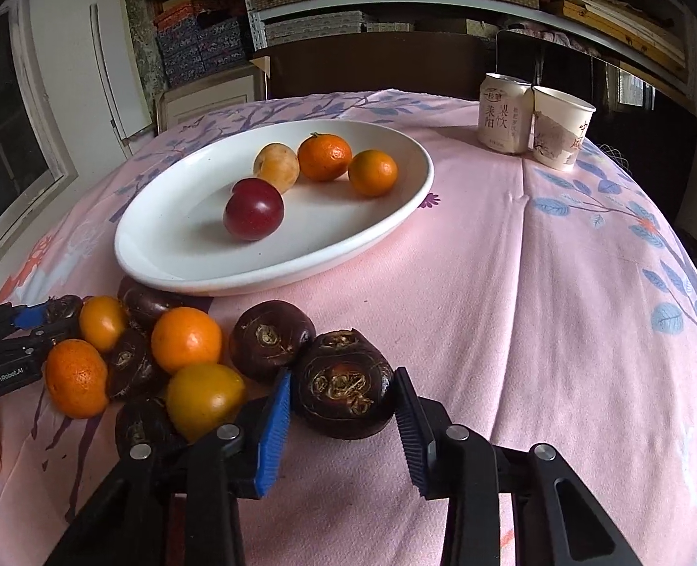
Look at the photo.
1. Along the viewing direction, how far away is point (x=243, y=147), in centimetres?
approx. 30.0 cm
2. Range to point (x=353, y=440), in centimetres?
approx. 10.7 cm
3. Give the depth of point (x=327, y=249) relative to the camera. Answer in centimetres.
approx. 13.6 cm
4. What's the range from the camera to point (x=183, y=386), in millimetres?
approx. 101 mm
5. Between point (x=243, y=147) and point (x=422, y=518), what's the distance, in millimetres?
approx. 353 mm
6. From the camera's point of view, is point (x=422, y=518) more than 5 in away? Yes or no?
no
